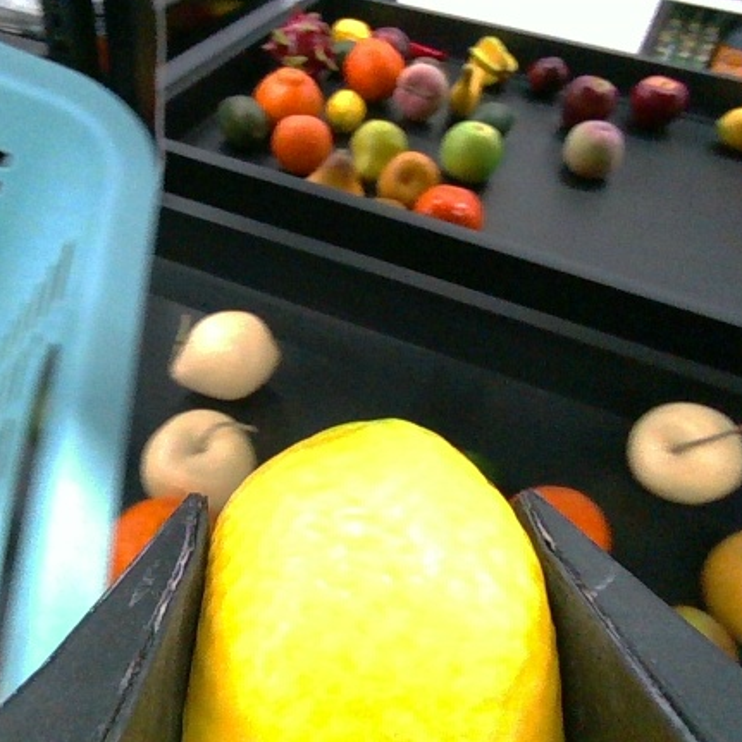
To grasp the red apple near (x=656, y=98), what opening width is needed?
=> 8.5 centimetres
